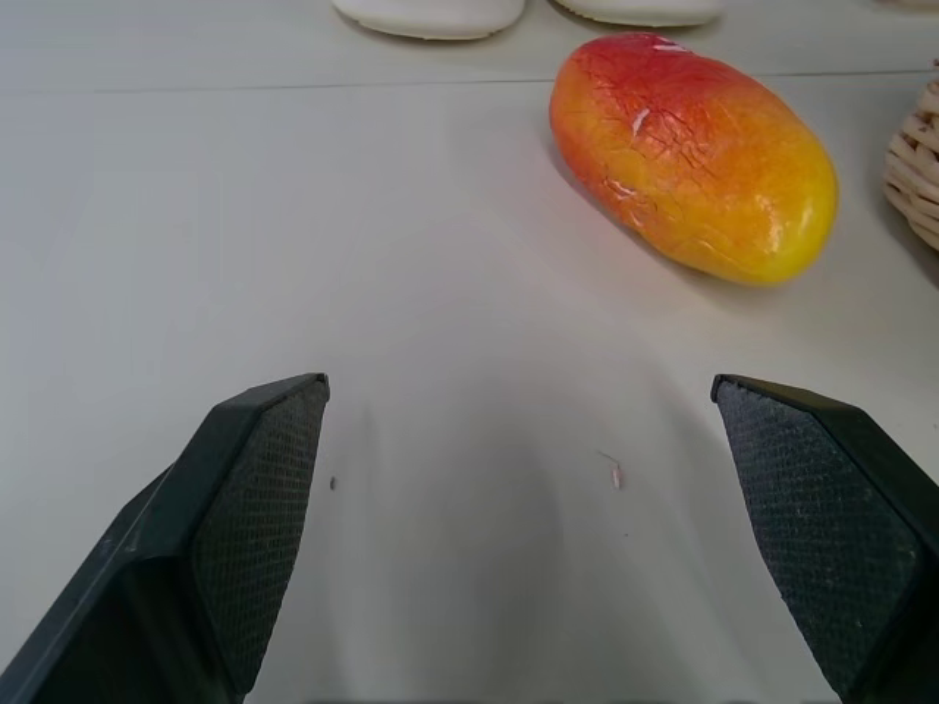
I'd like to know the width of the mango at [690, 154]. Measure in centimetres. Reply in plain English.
Just about 5.6 cm.
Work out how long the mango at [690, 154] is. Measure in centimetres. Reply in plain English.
My estimate is 9.4 cm.
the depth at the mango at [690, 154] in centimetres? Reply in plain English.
15.7 cm.
